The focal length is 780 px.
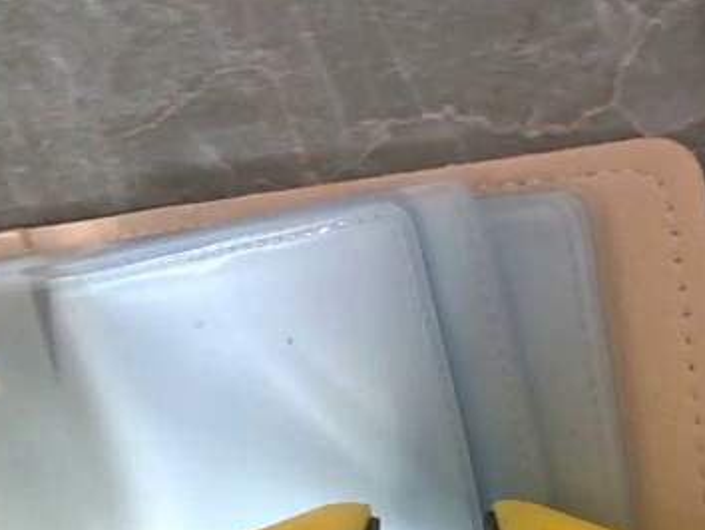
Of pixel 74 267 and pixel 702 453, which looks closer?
pixel 702 453

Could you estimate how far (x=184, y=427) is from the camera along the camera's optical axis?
11.6 cm

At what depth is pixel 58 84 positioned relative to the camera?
0.395 ft

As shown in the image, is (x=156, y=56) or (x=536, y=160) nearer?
(x=536, y=160)

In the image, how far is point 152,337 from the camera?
114 millimetres

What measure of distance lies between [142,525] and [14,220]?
0.177 feet

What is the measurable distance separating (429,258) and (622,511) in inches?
1.43

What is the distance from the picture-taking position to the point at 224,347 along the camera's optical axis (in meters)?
0.108

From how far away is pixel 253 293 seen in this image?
0.339ft

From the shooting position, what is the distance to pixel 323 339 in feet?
0.327

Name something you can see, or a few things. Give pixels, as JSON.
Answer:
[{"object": "clear sleeve page", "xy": [261, 369]}]

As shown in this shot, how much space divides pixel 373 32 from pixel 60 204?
0.063 metres

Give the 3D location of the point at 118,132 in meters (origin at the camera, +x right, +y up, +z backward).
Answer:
(-0.034, 0.019, -0.117)

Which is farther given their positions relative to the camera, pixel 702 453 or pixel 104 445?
pixel 104 445

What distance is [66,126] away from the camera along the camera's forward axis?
0.122 m

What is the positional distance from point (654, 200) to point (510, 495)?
39mm

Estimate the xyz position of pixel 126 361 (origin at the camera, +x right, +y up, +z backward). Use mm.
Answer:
(-33, -14, -118)

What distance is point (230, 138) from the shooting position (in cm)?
10.7
